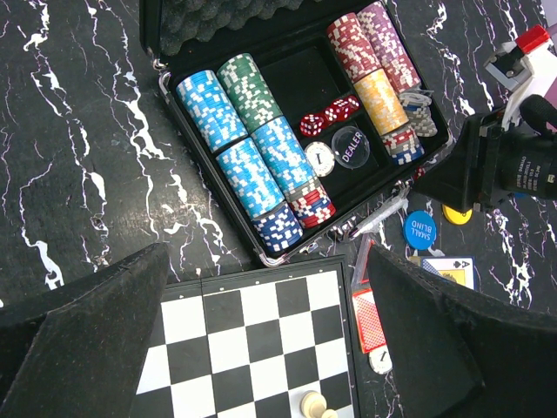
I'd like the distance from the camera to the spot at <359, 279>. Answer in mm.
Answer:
390 mm
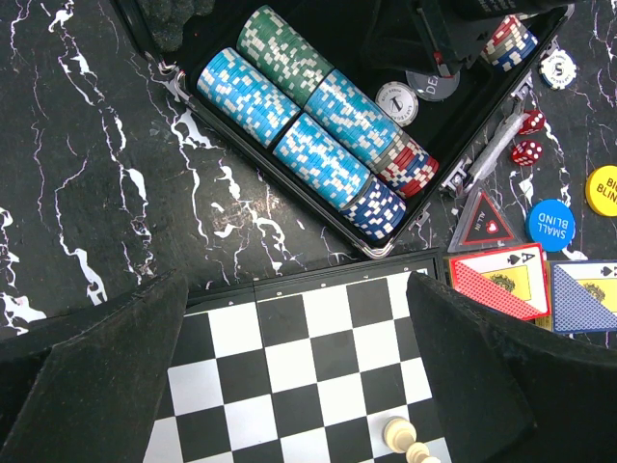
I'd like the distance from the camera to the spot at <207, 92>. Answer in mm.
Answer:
271 mm
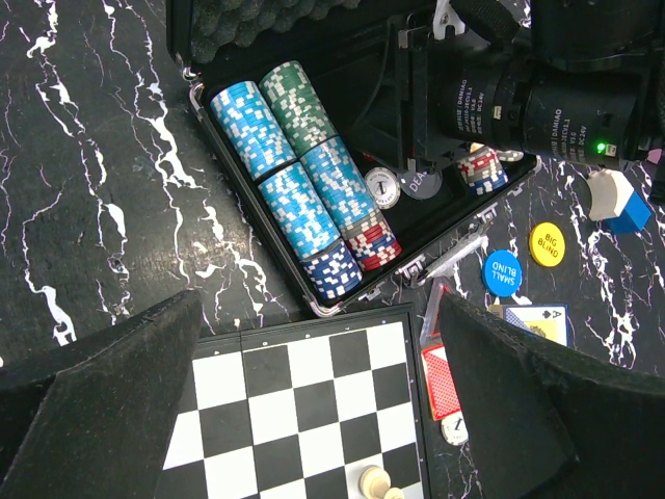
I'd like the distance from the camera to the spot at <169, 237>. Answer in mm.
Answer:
319 mm
